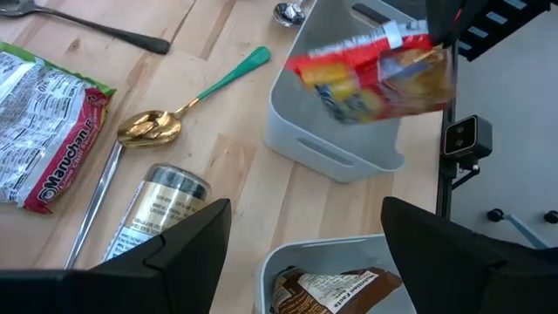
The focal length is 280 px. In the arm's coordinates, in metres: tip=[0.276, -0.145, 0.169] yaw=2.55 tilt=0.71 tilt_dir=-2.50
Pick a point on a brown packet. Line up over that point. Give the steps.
Brown packet: at (309, 293)
Going straight down, the gripper lands at: (242, 234)
Offset right in the picture ≈ 0.040 m
Offset up in the picture ≈ -0.045 m
Picture right, in the arm's axes = (cos(yaw), sin(yaw)) = (cos(2.55), sin(2.55)) = (-0.830, 0.558)
Picture up, in the arm's axes = (-sin(yaw), cos(yaw)) = (-0.558, -0.830)
Move = offset right * picture right + offset up * picture up = 0.040 * (-0.830, 0.558) + (-0.045) * (-0.558, -0.830) = (-0.008, 0.060) m
Target = tip + move = (0.276, -0.145) + (-0.008, 0.060) = (0.268, -0.085) m
Distance to move = sqrt((-0.008)^2 + 0.060^2) = 0.061 m
Lined up to begin with (within 0.02 m)? 0.061 >= 0.02, so no
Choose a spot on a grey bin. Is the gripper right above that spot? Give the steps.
Grey bin: at (353, 145)
Going straight down, the gripper lands at: (242, 234)
Offset right in the picture ≈ 0.129 m
Offset up in the picture ≈ 0.104 m
Picture right, in the arm's axes = (cos(yaw), sin(yaw)) = (cos(2.55), sin(2.55)) = (-0.830, 0.558)
Picture up, in the arm's axes = (-sin(yaw), cos(yaw)) = (-0.558, -0.830)
Move = offset right * picture right + offset up * picture up = 0.129 * (-0.830, 0.558) + 0.104 * (-0.558, -0.830) = (-0.165, -0.014) m
Target = tip + move = (0.276, -0.145) + (-0.165, -0.014) = (0.111, -0.159) m
Distance to move = sqrt((-0.165)^2 + (-0.014)^2) = 0.166 m
Lined up (within 0.02 m)? 0.166 >= 0.02, so no
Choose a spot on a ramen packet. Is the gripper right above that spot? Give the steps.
Ramen packet: at (377, 75)
Going straight down, the gripper lands at: (242, 234)
Offset right in the picture ≈ 0.062 m
Offset up in the picture ≈ 0.092 m
Picture right, in the arm's axes = (cos(yaw), sin(yaw)) = (cos(2.55), sin(2.55)) = (-0.830, 0.558)
Picture up, in the arm's axes = (-sin(yaw), cos(yaw)) = (-0.558, -0.830)
Move = offset right * picture right + offset up * picture up = 0.062 * (-0.830, 0.558) + 0.092 * (-0.558, -0.830) = (-0.103, -0.042) m
Target = tip + move = (0.276, -0.145) + (-0.103, -0.042) = (0.173, -0.187) m
Distance to move = sqrt((-0.103)^2 + (-0.042)^2) = 0.111 m
Lined up (within 0.02 m)? 0.111 >= 0.02, so no
